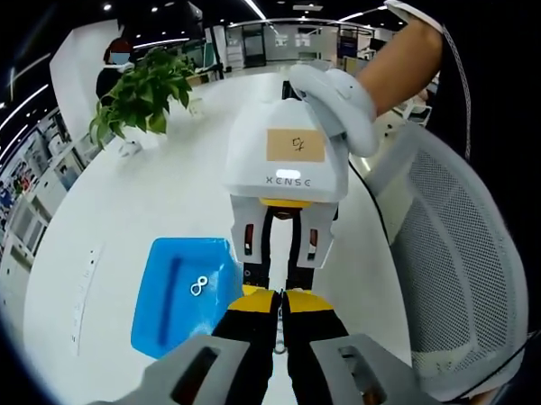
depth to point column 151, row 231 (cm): 31.7
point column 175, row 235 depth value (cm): 30.8
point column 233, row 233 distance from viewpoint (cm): 15.6
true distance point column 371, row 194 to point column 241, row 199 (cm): 28.5
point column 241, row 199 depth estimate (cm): 14.8
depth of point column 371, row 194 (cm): 33.3
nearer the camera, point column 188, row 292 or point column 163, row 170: point column 188, row 292
